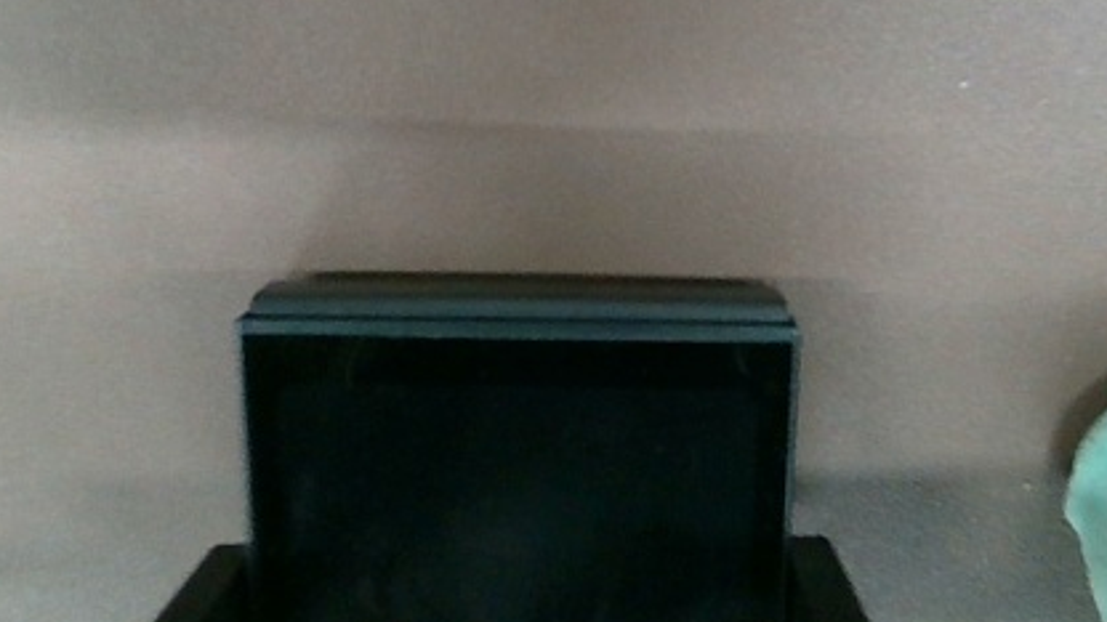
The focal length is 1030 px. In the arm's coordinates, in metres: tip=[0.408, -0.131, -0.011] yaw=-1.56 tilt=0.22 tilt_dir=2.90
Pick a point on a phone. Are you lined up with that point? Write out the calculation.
Phone: pixel (520, 527)
Spot straight below the gripper: (521, 572)
Gap right in the image ≈ 0.002 m
Gap up in the image ≈ 0.024 m
Image right, in the arm's axes = (cos(yaw), sin(yaw)) = (cos(-1.56), sin(-1.56)) = (0.011, -1.000)
Image up, in the arm's axes = (-sin(yaw), cos(yaw)) = (1.000, 0.011)
Move = gap right × image right + gap up × image up = 0.002 × (0.011, -1.000) + 0.024 × (1.000, 0.011) = (0.024, -0.002) m
New position = tip + move = (0.408, -0.131) + (0.024, -0.002) = (0.432, -0.133) m
Distance to move = √(0.024² + (-0.002)²) = 0.024 m
Lined up (within 0.02 m)? 0.024 ≥ 0.02, so no
